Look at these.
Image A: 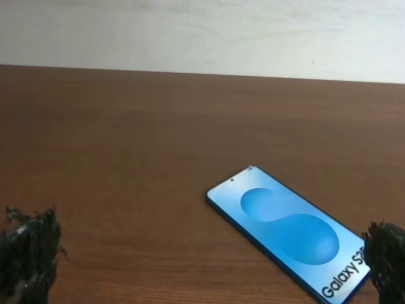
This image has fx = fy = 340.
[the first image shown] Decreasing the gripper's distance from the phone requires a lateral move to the right.
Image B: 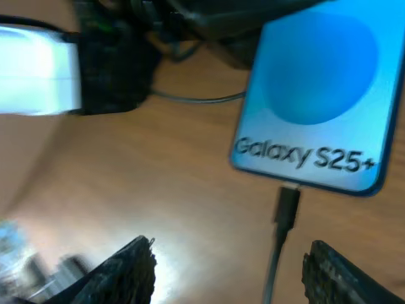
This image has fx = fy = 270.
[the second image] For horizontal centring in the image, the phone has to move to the left.
